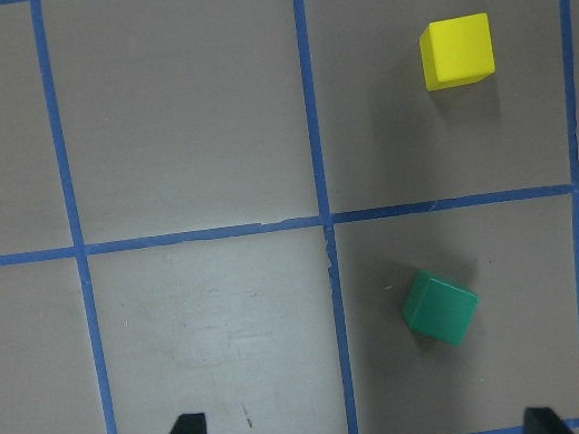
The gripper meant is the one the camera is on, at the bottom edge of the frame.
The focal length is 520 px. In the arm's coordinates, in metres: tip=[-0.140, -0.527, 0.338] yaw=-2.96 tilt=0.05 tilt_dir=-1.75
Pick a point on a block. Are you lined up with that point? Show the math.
Block: pixel (455, 45)
Going straight down, the gripper lands at: (331, 271)
Error right in the picture ≈ 0.105 m
Error up in the picture ≈ 0.195 m
Picture right, in the arm's axes = (cos(yaw), sin(yaw)) = (cos(-2.96), sin(-2.96)) = (-0.984, -0.181)
Picture up, in the arm's axes = (-sin(yaw), cos(yaw)) = (0.181, -0.984)
Move = error right × picture right + error up × picture up = 0.105 × (-0.984, -0.181) + 0.195 × (0.181, -0.984) = (-0.068, -0.211) m
Goal = tip + move = (-0.140, -0.527) + (-0.068, -0.211) = (-0.208, -0.738) m
Distance to move = √((-0.068)² + (-0.211)²) = 0.222 m
Lined up (within 0.02 m)? 0.222 ≥ 0.02, so no
